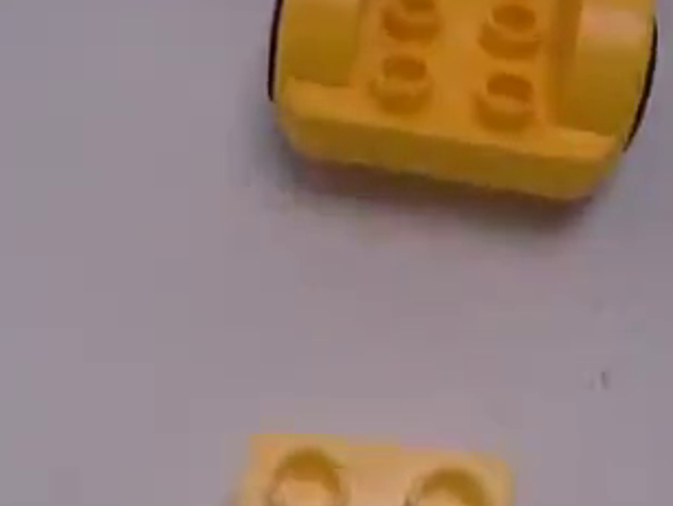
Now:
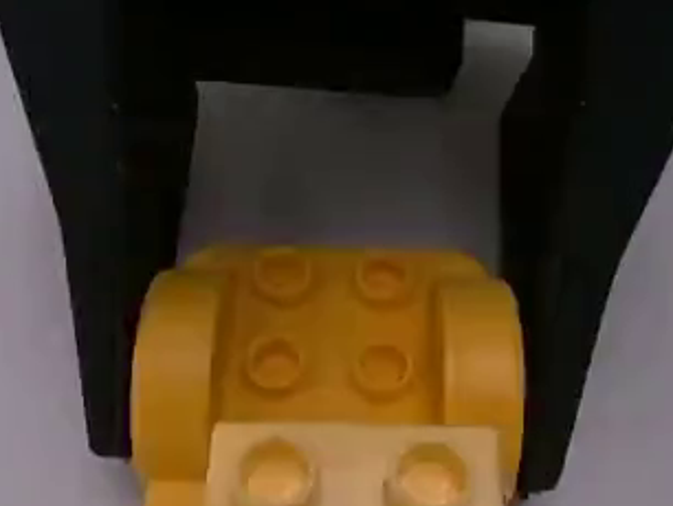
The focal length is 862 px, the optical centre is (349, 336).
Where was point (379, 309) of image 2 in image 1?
out of view
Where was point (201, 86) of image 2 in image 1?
out of view
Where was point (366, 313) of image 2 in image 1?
out of view
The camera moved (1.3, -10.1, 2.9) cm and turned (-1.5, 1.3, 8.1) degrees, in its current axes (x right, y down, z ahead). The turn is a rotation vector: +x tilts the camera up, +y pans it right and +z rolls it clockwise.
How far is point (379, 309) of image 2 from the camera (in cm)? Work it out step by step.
In image 1: out of view, so can't triangulate
Depth ~ 13.3 cm
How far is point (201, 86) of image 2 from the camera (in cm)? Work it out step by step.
In image 1: out of view, so can't triangulate
Depth ~ 18.6 cm
